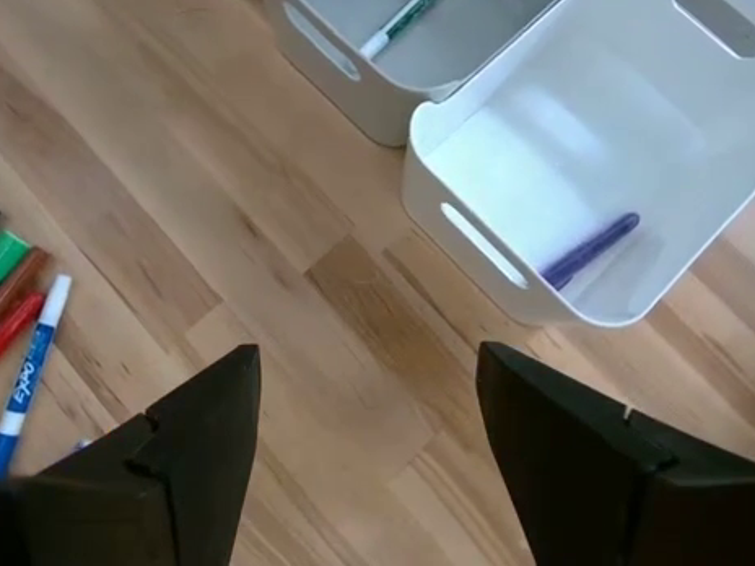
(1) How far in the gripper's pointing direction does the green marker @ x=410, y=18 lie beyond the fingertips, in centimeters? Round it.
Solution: 28 centimeters.
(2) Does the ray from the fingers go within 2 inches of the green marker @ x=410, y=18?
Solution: Nope.
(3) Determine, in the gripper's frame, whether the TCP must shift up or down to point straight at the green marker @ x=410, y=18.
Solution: Up.
